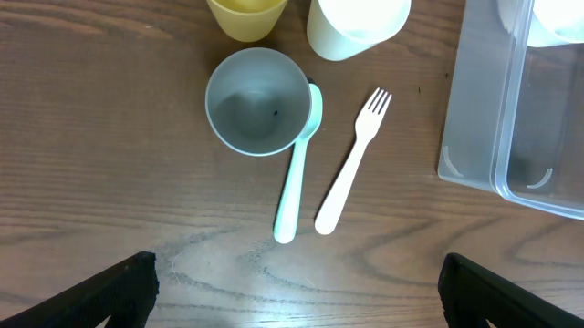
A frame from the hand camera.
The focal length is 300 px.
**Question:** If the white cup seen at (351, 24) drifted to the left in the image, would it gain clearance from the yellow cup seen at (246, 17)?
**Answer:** No.

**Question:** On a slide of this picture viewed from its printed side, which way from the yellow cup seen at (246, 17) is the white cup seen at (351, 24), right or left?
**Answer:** Right.

